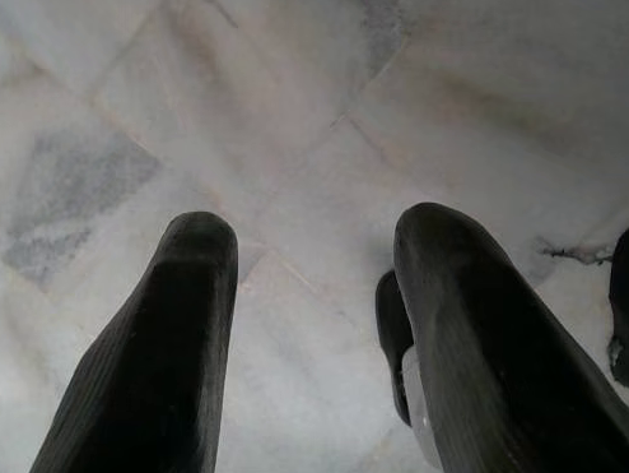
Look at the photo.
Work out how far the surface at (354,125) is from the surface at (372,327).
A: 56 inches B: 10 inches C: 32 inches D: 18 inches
B
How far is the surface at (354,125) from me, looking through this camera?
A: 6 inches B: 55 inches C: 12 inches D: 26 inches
D
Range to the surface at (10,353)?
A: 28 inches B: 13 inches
A
